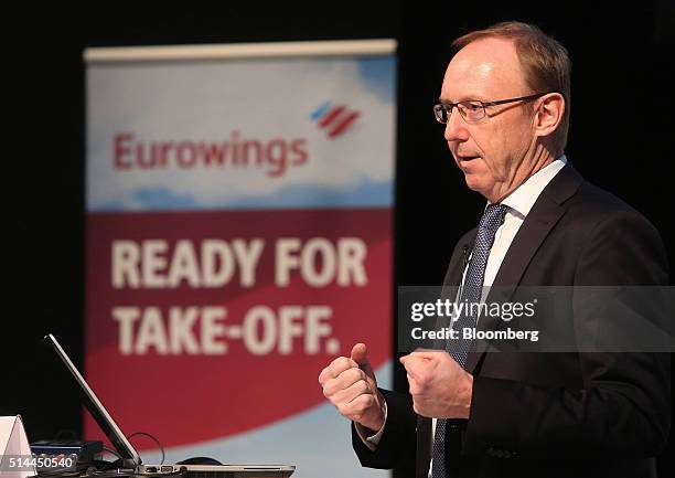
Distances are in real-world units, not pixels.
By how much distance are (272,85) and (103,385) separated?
4.99 feet

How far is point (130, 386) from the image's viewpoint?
948 centimetres

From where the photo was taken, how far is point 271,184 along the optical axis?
9.40m

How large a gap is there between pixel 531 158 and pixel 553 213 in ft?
0.81

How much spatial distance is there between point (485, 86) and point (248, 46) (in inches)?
208

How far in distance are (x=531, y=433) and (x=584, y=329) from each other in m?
0.23

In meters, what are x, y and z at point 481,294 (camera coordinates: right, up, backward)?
(0.27, -0.10, -4.09)

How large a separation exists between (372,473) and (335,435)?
0.30 metres

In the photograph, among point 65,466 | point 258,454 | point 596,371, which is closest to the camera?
point 596,371

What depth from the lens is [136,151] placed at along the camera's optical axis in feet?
31.4

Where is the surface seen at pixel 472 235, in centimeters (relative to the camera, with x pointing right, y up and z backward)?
(30, 1, -471)

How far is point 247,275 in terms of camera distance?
9.35 m

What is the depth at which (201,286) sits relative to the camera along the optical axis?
31.0ft

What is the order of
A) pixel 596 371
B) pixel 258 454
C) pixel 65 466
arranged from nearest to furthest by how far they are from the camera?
pixel 596 371 < pixel 65 466 < pixel 258 454

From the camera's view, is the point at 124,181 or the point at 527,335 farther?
the point at 124,181

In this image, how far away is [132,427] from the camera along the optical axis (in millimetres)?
9289

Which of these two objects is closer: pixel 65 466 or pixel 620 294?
pixel 620 294

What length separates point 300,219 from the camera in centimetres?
931

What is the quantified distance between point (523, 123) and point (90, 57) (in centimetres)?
566

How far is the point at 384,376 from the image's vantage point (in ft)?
29.6

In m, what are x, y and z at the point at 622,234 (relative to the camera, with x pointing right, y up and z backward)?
(0.49, 0.01, -3.73)

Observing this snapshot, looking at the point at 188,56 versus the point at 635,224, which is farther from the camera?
the point at 188,56

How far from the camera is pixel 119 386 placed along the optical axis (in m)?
9.49
